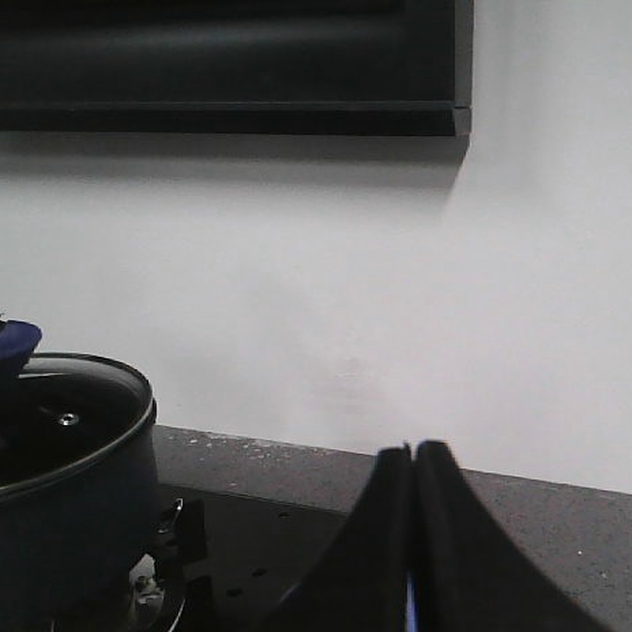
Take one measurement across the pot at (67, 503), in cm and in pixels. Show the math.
True size: about 16.1 cm
Opposite edges: (68, 354), (68, 609)
Size in the image = 609 - 354 = 255 px
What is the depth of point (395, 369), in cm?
59.6
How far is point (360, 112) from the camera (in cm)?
47.1
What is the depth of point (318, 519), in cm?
53.4
